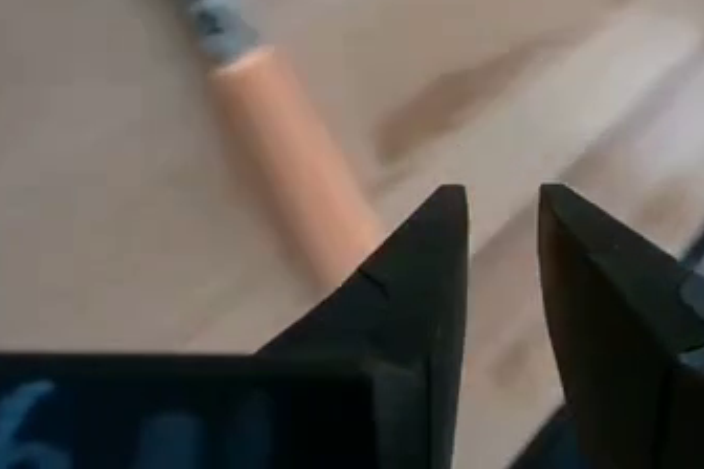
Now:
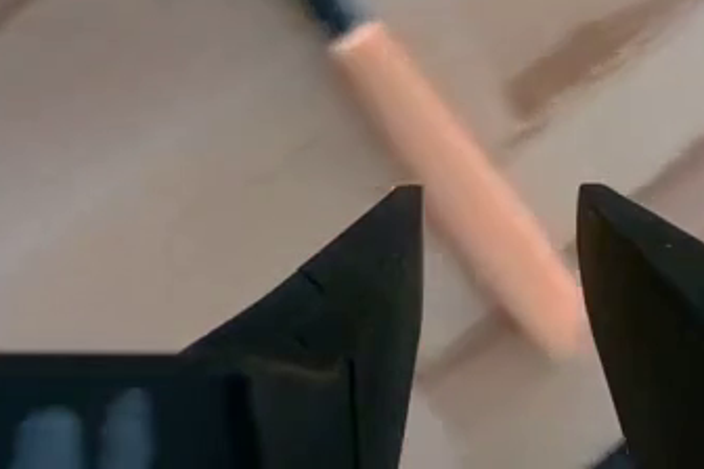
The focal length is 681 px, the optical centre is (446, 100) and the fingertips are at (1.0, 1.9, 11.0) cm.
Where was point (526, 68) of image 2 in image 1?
[392, 114]
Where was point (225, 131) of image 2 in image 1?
[93, 153]
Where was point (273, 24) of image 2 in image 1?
[157, 43]
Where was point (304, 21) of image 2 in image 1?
[190, 45]
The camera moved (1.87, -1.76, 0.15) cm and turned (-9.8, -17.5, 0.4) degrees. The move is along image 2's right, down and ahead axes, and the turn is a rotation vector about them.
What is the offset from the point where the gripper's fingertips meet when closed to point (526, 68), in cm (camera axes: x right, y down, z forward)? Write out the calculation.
In image 1: (392, 114)
Lens distortion: small
Without the rotation = (392, 114) rotated by (9.8, 17.5, -0.4) degrees = (604, -6)
Disparity in x = 604 - 526 = 78 px
Pixels from centre = 604 - 446 = 158 px
Depth = (focal length · move right - pixels from centre · move ahead) / disparity = (681 · 1.87 - 158 · 0.15) / 78 = (1273.47 - 23.7) / 78 = 1249.77 / 78 = 16.0 cm
Right of the camera = (x - centre x) · depth / focal length = (526 - 446) · 16.0 / 681 = 1.9 cm
Down from the camera = (y - centre y) · depth / focal length = (68 - 100) · 16.0 / 681 = -0.8 cm
From the fingertips = (right, down, depth) - fingertips = (1.9, -0.8, 16.0) - (1.0, 1.9, 11.0) = (0.9, -2.7, 5.0) cm
Between the fingers? no
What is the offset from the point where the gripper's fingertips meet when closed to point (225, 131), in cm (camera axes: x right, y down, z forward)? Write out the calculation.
In image 1: (93, 153)
Lens distortion: small
Without the rotation = (93, 153) rotated by (9.8, 17.5, -0.4) degrees = (327, 37)
Disparity in x = 327 - 225 = 102 px
Pixels from centre = 327 - 446 = -119 px
Depth = (focal length · move right - pixels from centre · move ahead) / disparity = (681 · 1.87 - (-119) · 0.15) / 102 = (1273.47 - (-17.85)) / 102 = 1291.32 / 102 = 12.7 cm
Right of the camera = (x - centre x) · depth / focal length = (225 - 446) · 12.7 / 681 = -4.1 cm
Down from the camera = (y - centre y) · depth / focal length = (131 - 100) · 12.7 / 681 = 0.6 cm
From the fingertips = (right, down, depth) - fingertips = (-4.1, 0.6, 12.7) - (1.0, 1.9, 11.0) = (-5.1, -1.3, 1.7) cm
Between the fingers? no
